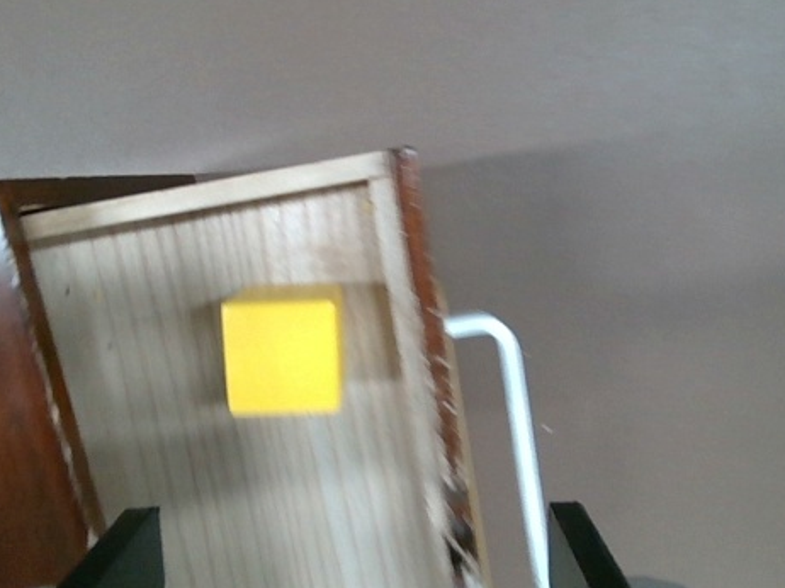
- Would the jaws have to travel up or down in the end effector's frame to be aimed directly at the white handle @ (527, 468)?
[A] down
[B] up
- [A]
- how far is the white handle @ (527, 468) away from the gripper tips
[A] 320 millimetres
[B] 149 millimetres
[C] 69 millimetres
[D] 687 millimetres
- [A]
